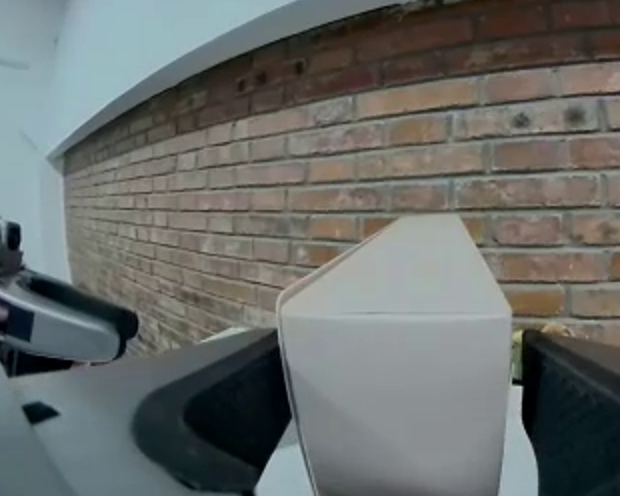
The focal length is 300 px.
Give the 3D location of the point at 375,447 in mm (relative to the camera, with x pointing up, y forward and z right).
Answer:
(-57, 80, 15)

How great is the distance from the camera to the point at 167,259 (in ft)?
3.536

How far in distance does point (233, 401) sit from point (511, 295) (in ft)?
1.581

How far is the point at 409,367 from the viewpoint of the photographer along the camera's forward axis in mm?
68

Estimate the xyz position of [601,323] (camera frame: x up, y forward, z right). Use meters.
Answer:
(-0.143, 0.330, 0.430)

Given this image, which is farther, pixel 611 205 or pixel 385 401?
pixel 611 205

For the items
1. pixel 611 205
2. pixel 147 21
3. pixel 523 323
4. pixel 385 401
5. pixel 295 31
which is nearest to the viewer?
pixel 385 401

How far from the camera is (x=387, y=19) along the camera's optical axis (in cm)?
45.9

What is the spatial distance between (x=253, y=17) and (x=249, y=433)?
636 mm

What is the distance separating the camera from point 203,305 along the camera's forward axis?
3.178ft

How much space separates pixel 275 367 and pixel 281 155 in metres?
0.634

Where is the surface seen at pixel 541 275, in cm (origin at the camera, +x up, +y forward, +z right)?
(-5.7, 38.0, 34.7)

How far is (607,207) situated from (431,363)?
0.462m

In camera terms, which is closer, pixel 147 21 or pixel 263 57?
pixel 263 57

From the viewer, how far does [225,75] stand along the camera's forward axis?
0.768 m

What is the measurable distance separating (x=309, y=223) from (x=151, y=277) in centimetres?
83.2

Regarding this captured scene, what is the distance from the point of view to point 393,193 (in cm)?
51.7

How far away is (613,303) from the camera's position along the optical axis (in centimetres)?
31.3

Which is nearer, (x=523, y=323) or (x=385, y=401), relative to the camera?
(x=385, y=401)

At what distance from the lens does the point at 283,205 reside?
2.256 ft

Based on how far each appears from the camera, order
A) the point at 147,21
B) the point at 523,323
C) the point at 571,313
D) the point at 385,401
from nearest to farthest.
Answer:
the point at 385,401, the point at 571,313, the point at 523,323, the point at 147,21

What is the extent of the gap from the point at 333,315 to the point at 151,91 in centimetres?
110.5

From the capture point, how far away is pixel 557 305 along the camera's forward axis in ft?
1.217
